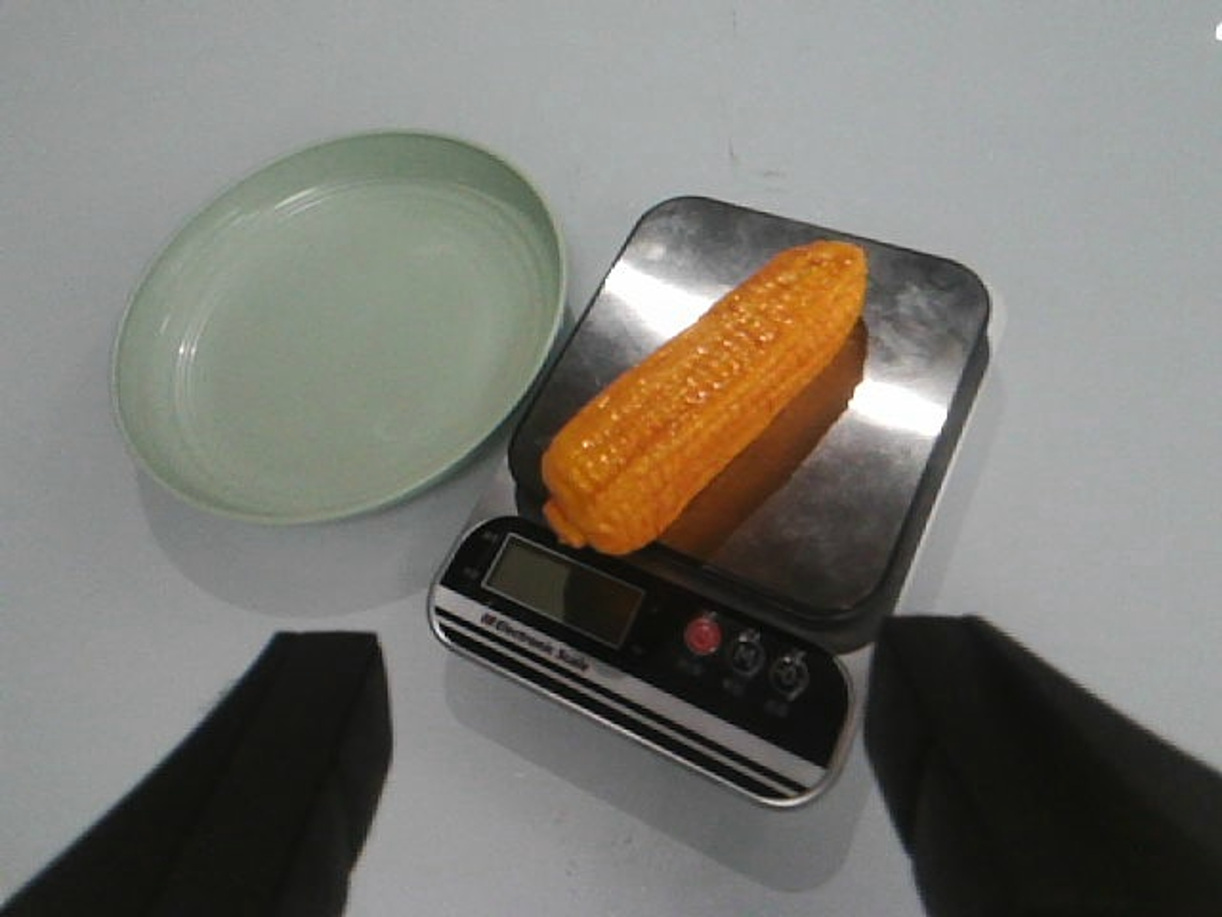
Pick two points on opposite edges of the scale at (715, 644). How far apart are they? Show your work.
Real size ≈ 14.2 cm
Edges: (546, 376), (911, 559)
Apparent size = sqrt((911 - 546)^2 + (559 - 376)^2) = 408 px
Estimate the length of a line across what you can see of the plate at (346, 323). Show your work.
Real size ≈ 19.6 cm
Edges: (175, 492), (505, 163)
Apparent size = sqrt((505 - 175)^2 + (492 - 163)^2) = 466 px
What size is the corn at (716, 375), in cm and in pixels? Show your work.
Real size ≈ 13.6 cm
Edges: (557, 534), (849, 243)
Apparent size = sqrt((849 - 557)^2 + (534 - 243)^2) = 412 px
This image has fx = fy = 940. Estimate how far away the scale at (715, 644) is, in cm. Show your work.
Distance from the camera = focal length * real size / apparent size = 940 * 14.2 / 408 = 32.7 cm
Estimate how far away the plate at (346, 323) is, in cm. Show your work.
Distance from the camera = focal length * real size / apparent size = 940 * 19.6 / 466 = 39.5 cm
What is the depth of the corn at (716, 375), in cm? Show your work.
Distance from the camera = focal length * real size / apparent size = 940 * 13.6 / 412 = 31.0 cm
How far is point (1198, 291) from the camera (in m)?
0.361
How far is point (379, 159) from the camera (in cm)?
44.2
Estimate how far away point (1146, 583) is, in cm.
31.3
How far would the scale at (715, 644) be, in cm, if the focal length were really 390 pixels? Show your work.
Distance from the camera = focal length * real size / apparent size = 390 * 14.2 / 408 = 13.6 cm
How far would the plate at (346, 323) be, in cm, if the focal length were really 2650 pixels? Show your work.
Distance from the camera = focal length * real size / apparent size = 2650 * 19.6 / 466 = 111.5 cm
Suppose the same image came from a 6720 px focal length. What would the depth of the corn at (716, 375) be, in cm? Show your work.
Distance from the camera = focal length * real size / apparent size = 6720 * 13.6 / 412 = 221.8 cm
